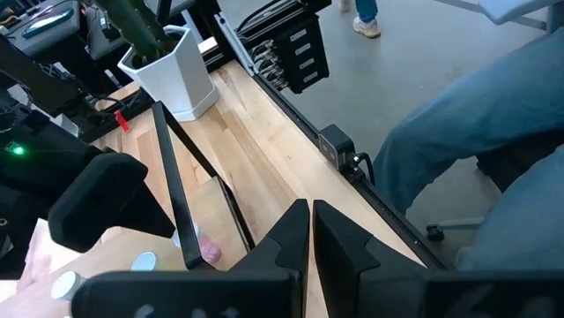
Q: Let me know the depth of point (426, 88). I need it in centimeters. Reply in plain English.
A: The depth of point (426, 88) is 152.5 cm.
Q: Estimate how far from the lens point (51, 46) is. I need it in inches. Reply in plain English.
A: Point (51, 46) has a depth from the camera of 30.3 in.
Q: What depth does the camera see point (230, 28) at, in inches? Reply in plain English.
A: Relative to the camera, point (230, 28) sits at a depth of 24.1 in.
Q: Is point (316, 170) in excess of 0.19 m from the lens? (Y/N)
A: Y.
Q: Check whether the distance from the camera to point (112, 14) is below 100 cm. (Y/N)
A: Y.
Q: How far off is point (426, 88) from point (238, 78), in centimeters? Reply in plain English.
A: Going straight from point (238, 78) to point (426, 88) covers 126.3 cm.
